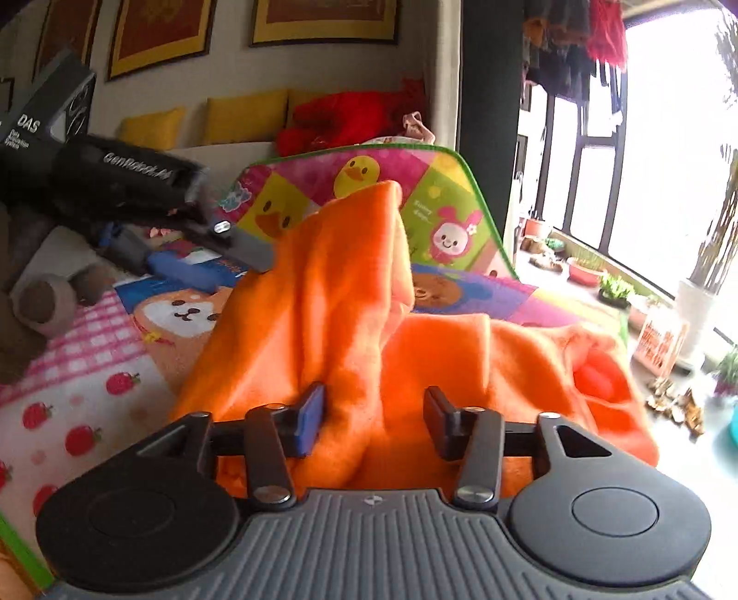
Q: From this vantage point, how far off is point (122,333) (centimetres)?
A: 27.2 centimetres
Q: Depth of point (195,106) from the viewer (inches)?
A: 49.9 inches
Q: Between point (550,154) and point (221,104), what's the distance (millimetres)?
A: 3205 millimetres
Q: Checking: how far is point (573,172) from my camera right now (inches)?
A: 106.9 inches
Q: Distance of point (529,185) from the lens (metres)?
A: 3.189 metres
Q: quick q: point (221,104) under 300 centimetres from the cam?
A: Yes
